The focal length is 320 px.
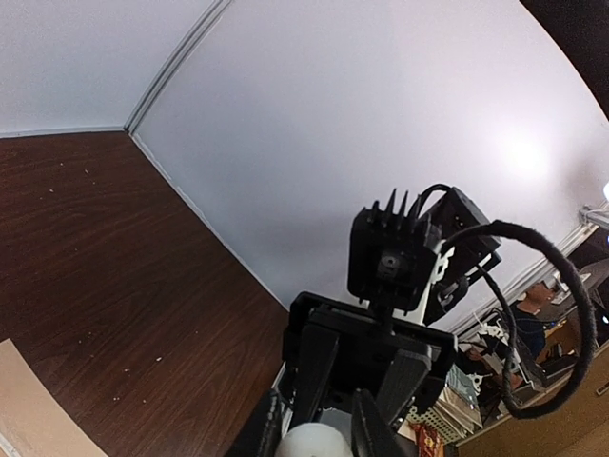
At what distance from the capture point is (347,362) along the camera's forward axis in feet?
0.562

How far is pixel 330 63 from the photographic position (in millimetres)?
654

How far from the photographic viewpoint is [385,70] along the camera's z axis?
2.080 feet

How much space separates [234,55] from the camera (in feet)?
2.266

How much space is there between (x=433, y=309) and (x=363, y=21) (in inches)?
25.73

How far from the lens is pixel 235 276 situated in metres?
0.713

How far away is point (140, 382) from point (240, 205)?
1.668 feet

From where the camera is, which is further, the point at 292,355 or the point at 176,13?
the point at 176,13

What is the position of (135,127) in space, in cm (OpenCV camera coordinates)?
(-50.5, -31.6, 78.2)

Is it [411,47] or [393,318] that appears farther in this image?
[411,47]

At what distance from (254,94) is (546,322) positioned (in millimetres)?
863

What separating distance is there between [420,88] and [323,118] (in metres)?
0.231

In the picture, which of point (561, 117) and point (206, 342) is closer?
point (206, 342)

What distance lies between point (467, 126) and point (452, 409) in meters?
0.713

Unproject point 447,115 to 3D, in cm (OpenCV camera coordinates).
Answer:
(29.8, -27.1, 63.2)

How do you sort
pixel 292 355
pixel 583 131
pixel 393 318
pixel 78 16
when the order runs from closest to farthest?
pixel 393 318 → pixel 292 355 → pixel 78 16 → pixel 583 131

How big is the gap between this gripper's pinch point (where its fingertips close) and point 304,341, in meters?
0.067

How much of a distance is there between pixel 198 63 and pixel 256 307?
2.069 feet

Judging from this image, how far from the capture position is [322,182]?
0.734 meters

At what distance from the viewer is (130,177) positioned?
2.127 ft

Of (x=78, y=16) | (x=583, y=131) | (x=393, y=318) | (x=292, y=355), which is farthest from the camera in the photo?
(x=583, y=131)

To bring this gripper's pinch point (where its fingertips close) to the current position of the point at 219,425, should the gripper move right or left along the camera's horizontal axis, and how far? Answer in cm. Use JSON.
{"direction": "left", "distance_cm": 14.4}

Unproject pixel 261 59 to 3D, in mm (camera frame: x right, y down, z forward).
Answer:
(-124, -428, 682)

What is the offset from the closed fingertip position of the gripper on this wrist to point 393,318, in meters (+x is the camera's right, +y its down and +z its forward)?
(0.046, -0.006, 0.088)

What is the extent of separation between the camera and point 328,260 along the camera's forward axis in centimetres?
78.1

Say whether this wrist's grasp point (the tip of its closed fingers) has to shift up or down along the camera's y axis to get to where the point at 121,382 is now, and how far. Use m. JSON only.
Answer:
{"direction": "down", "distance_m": 0.141}

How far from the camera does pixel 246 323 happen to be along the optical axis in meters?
0.634
